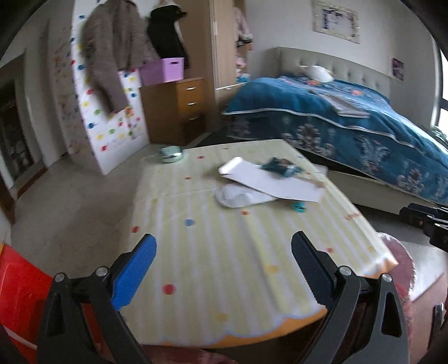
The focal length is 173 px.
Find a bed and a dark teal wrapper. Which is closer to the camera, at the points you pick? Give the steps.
Bed: pixel (350, 118), depth ≈ 45.0 cm
Dark teal wrapper: pixel (281, 167), depth ≈ 35.6 cm
Comparison: 35.6 < 45.0
Answer: dark teal wrapper
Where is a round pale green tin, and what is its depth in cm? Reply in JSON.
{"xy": [171, 154], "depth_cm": 42.4}
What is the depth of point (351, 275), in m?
0.057
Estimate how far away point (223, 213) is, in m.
0.289
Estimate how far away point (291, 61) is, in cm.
172.1
